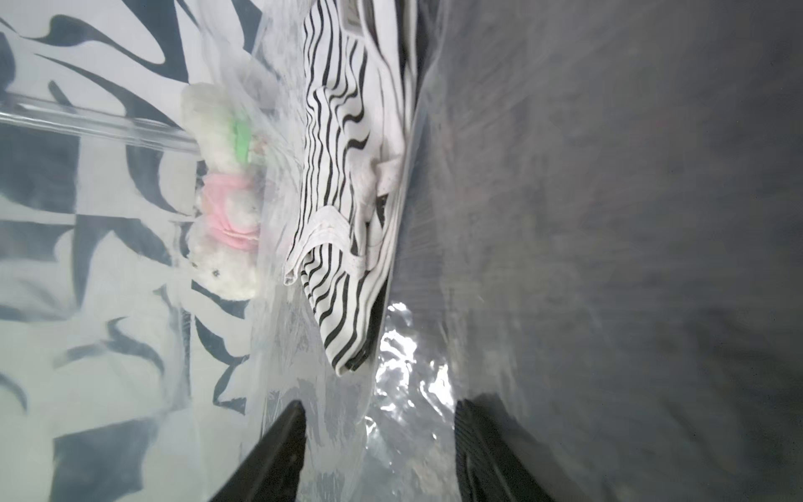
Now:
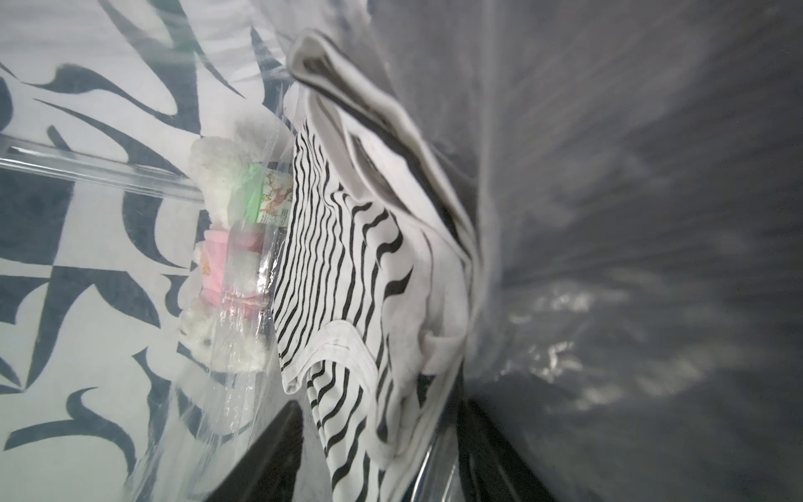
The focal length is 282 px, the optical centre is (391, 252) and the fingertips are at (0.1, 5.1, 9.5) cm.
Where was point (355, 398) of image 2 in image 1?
[337, 264]
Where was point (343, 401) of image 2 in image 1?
[329, 273]
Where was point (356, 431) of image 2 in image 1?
[336, 282]
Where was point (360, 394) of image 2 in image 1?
[340, 257]
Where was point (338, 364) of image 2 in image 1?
[323, 245]
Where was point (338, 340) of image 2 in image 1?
[322, 224]
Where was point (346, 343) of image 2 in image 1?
[327, 223]
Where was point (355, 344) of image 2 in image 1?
[333, 218]
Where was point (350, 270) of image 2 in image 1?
[328, 163]
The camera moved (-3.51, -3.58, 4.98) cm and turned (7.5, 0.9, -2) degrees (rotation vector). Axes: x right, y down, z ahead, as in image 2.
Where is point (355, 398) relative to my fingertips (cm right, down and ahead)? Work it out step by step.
Same point in image 1: (337, 264)
Lens distortion: small, but non-square pixels can throw off triangulation
Estimated depth ≈ 13.8 cm
Right of the camera ≈ -1.8 cm
Down from the camera ≈ 6.7 cm
From the fingertips = (right, down, depth) - fingertips = (-1.8, 6.7, 13.8) - (0.1, 5.1, 9.5) = (-1.9, 1.6, 4.3) cm
Between the fingers? no
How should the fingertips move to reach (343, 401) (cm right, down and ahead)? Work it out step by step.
Same point in image 1: (329, 273)
Lens distortion: small
With the camera's turn undone = (329, 273) rotated by (-7.5, -0.9, 2) degrees = (322, 309)
Shift in y = 309 - 401 = -92 px
Pixels from centre = 309 - 252 = 57 px
Depth = (focal length * move down - pixels from centre * move ahead) / shift = (282 * (-3.58) - 57 * 4.98) / (-92) = (-1009.56 - 283.86) / (-92) = -1293.42 / (-92) = 14.1 cm
Right of the camera ≈ -2.3 cm
Down from the camera ≈ 6.9 cm
From the fingertips = (right, down, depth) - fingertips = (-2.3, 6.9, 14.1) - (0.1, 5.1, 9.5) = (-2.4, 1.8, 4.6) cm
Between the fingers? no
